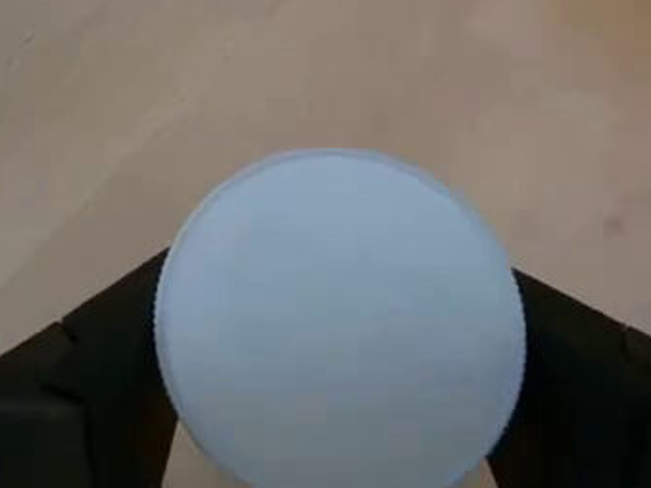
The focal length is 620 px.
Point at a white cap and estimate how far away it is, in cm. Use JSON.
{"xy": [338, 329], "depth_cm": 7.0}
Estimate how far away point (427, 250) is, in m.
0.072
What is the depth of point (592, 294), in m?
0.143
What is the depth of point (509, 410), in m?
0.068
